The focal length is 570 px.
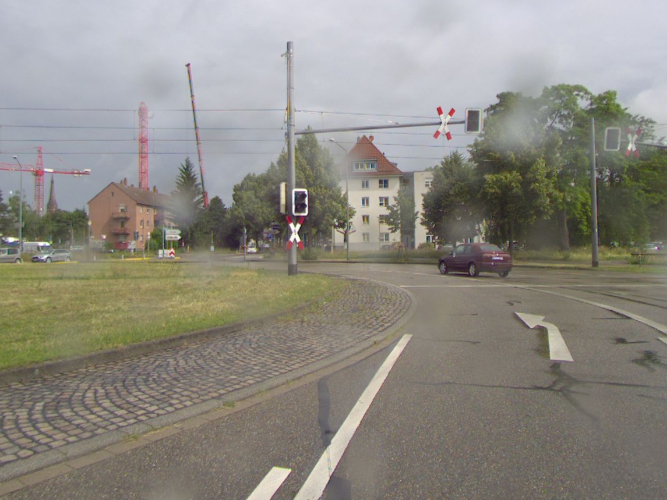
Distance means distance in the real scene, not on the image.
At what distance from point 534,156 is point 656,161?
21542 millimetres

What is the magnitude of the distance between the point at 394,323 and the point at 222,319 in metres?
2.81

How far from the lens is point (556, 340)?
838 centimetres

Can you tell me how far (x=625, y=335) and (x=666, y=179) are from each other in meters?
51.9

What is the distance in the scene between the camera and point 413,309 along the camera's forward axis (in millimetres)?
11670

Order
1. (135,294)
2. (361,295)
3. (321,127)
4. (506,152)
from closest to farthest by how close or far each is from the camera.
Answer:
(135,294), (361,295), (321,127), (506,152)

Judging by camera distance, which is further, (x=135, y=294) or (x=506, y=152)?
(x=506, y=152)

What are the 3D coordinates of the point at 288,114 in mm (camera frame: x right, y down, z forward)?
(-1733, -4987, 21728)

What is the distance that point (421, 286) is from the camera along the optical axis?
16757mm

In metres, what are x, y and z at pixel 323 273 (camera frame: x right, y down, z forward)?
(-0.36, 0.72, 18.77)

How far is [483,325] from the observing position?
31.7ft

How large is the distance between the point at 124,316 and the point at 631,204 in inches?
2140

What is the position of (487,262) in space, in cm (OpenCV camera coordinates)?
(632, 48, 2448)

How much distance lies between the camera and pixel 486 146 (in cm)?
4069

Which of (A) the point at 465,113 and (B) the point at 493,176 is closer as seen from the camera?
(A) the point at 465,113

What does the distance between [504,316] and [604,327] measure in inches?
61.9

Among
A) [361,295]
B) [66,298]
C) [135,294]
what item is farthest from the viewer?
[361,295]

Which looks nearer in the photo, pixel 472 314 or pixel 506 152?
pixel 472 314

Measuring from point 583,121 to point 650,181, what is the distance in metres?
15.7

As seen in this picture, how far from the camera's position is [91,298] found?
35.8ft

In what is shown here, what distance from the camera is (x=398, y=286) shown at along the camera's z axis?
52.3ft

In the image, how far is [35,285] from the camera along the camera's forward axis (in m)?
13.3

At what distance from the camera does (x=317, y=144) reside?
176 ft
